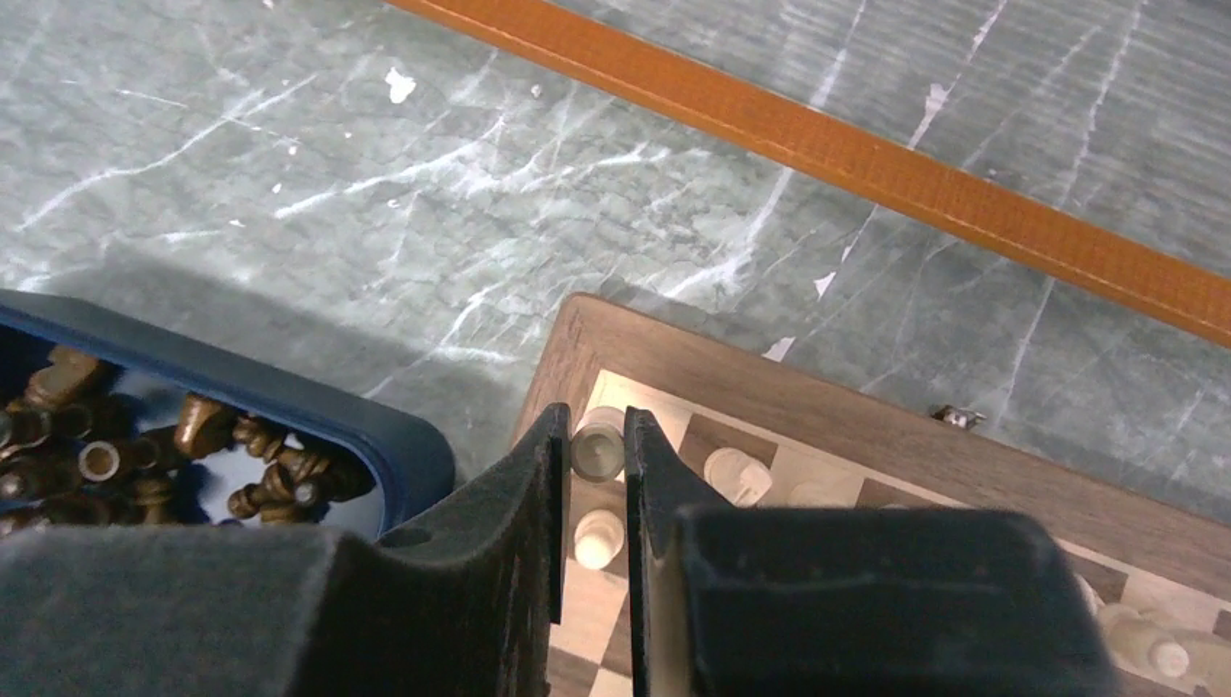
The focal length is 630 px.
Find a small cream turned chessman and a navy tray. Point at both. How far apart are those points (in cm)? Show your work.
Small cream turned chessman: pixel (600, 526), depth ≈ 20.3 cm
Navy tray: pixel (173, 366), depth ≈ 18.8 cm
Difference across the image ≈ 13.8 cm
Depth difference = 20.3 − 18.8 = 1.5 cm
Straight-line distance = √(difference across the image² + depth difference²) = √(13.8² + 1.5²) = 13.9 cm
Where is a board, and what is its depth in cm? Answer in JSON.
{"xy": [883, 456], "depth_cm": 21.0}
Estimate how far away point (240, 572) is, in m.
0.03
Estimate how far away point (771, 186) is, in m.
0.24
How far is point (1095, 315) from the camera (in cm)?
23.5
